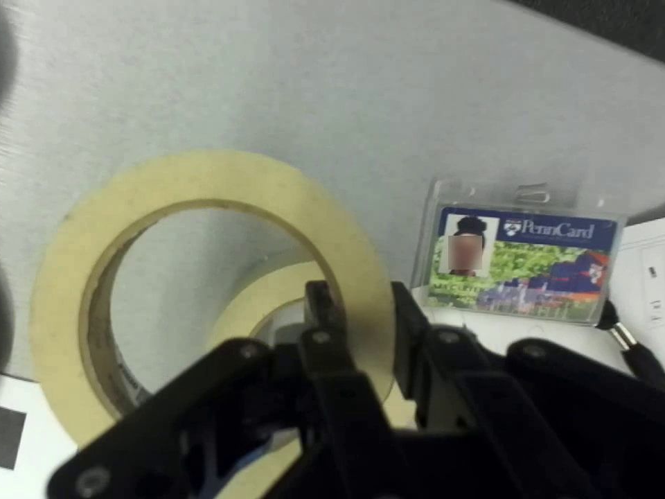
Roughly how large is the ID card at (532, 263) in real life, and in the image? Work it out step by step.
Real span ≈ 8.8 cm
Edges: (432, 253), (608, 272)
Span in the image = √((608 − 432)² + (272 − 253)²) = 177 px
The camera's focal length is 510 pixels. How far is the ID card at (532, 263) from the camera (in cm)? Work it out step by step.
Distance = focal length × real span ÷ span in the image = 510 × 8.8 ÷ 177 = 25.4 cm
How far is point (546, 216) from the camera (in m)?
0.255
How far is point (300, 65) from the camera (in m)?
0.244
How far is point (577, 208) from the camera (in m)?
0.266
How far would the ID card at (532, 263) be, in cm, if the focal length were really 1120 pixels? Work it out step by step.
Distance = focal length × real span ÷ span in the image = 1120 × 8.8 ÷ 177 = 55.7 cm
